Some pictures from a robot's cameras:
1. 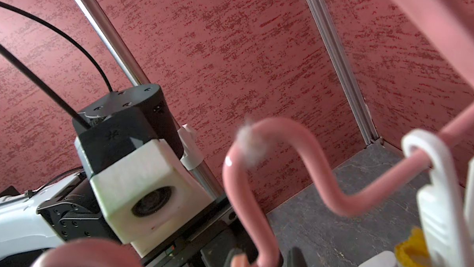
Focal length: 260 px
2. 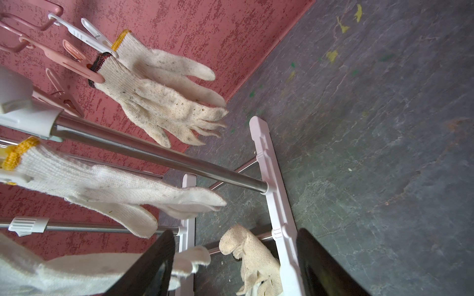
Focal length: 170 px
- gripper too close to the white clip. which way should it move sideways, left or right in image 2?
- Right
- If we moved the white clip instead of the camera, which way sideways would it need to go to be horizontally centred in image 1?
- Left
